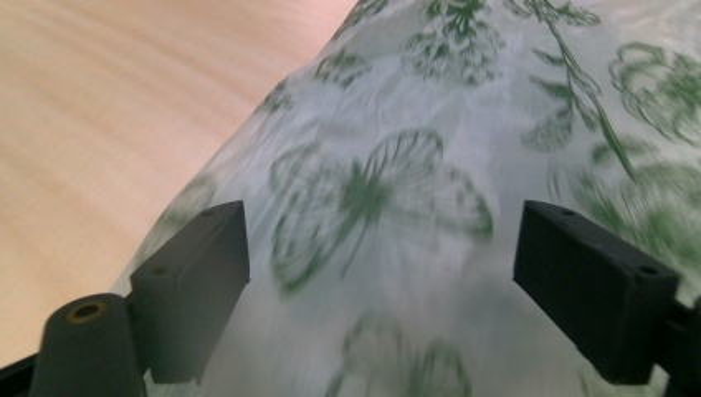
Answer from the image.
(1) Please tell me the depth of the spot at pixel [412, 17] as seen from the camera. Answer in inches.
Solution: About 7.5 inches
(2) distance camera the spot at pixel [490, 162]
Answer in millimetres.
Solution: About 143 millimetres
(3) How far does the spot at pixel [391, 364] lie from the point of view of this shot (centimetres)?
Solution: About 11.3 centimetres
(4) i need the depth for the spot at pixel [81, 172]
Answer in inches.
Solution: About 5.8 inches
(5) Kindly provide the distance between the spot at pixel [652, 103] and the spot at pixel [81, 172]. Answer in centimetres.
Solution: About 25.7 centimetres
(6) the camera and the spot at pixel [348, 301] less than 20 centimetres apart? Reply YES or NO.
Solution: YES
